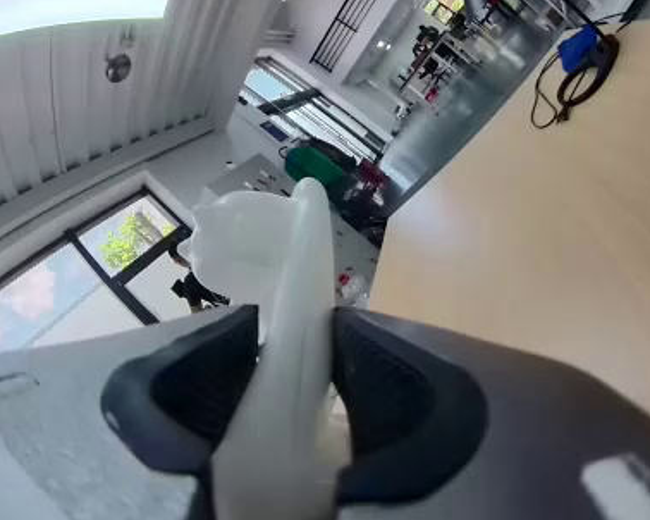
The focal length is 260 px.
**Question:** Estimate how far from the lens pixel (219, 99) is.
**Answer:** 2.26 m

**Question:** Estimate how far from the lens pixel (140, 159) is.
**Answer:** 1.85 m

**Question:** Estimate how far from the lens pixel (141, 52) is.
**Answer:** 1.15 m

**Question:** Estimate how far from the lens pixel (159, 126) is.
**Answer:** 1.95 m

